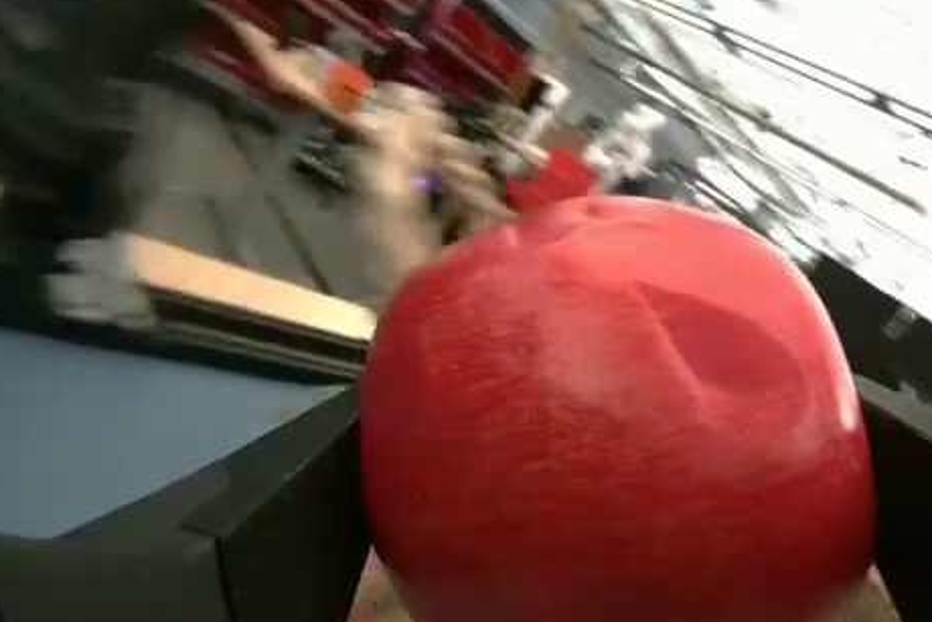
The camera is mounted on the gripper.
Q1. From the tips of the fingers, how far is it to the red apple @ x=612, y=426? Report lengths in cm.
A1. Approximately 3.6 centimeters.

